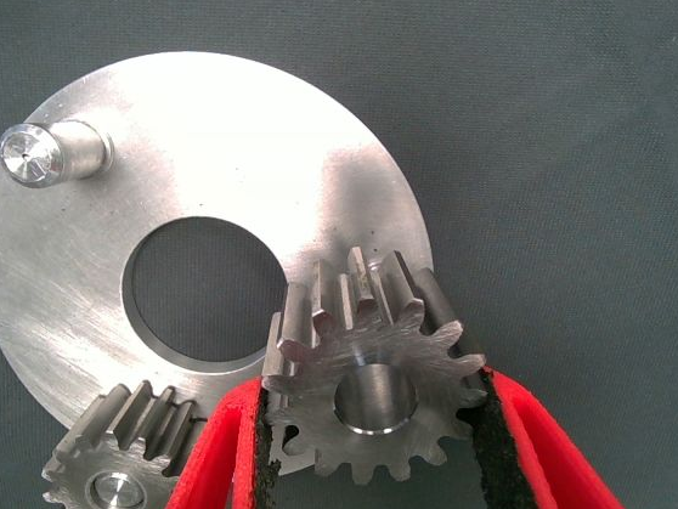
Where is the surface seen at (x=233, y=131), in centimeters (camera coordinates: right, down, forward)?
(-2.9, -3.3, 12.8)

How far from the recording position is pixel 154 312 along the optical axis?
0.489ft

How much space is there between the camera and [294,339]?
0.08 meters

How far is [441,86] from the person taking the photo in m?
0.13

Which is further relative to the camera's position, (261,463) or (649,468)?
(649,468)

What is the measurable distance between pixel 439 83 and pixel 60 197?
0.11 meters

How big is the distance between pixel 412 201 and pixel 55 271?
0.11m

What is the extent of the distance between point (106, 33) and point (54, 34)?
14 mm

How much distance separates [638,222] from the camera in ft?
0.48

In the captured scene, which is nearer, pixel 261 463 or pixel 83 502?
pixel 261 463

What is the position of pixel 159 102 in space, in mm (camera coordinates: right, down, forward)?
(-48, -41, 126)

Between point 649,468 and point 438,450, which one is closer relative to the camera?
point 438,450

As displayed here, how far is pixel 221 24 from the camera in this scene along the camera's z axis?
127 millimetres

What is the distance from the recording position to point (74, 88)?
0.12m

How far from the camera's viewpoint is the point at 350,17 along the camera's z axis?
128 millimetres

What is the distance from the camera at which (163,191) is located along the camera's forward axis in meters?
0.13

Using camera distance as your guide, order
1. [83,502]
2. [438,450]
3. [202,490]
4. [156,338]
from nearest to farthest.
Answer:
1. [202,490]
2. [438,450]
3. [83,502]
4. [156,338]

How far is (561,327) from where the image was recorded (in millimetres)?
154

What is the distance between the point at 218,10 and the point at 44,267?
3.53 inches

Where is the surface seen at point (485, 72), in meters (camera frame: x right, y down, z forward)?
(0.041, -0.050, 0.133)

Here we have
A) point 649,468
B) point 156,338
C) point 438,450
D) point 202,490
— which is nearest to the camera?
point 202,490

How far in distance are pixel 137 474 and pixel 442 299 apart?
0.10 m

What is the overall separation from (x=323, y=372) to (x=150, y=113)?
3.48 inches
